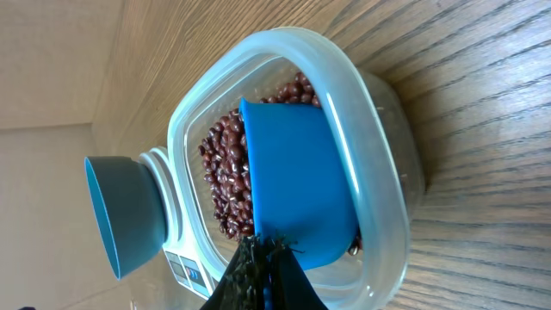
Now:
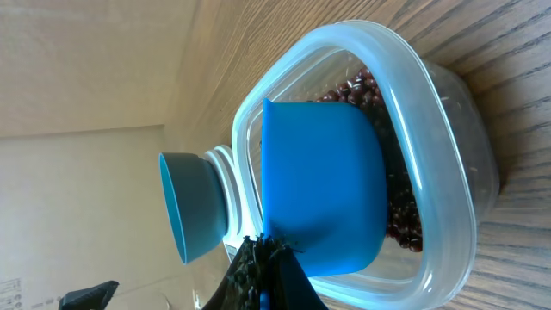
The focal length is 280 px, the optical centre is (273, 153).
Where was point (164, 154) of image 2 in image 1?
[91, 158]
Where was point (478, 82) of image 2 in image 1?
[405, 91]
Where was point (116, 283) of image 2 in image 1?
[32, 308]
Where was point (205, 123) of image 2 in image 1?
[139, 122]
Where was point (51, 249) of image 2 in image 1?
out of view
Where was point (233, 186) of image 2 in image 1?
[172, 191]
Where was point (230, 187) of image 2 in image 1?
[169, 192]
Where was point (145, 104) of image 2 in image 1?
[67, 100]
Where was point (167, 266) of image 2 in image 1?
[100, 279]
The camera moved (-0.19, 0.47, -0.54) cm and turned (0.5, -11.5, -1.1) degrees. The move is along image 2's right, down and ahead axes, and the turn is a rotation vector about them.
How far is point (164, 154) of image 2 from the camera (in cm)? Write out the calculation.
In image 1: (91, 158)
Lens distortion: small
With the camera's turn undone = (91, 158) rotated by (-0.5, 11.5, 1.1) degrees = (162, 157)
Shift in y = 157 - 154 = 3 px, too small to triangulate
Estimated depth ≈ 38.3 cm
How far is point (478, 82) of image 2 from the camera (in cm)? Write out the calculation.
In image 1: (405, 91)
Lens distortion: small
With the camera's turn undone = (405, 91) rotated by (-0.5, 11.5, 1.1) degrees = (483, 89)
Shift in y = 89 - 82 = 7 px, too small to triangulate
Estimated depth ≈ 12.7 cm
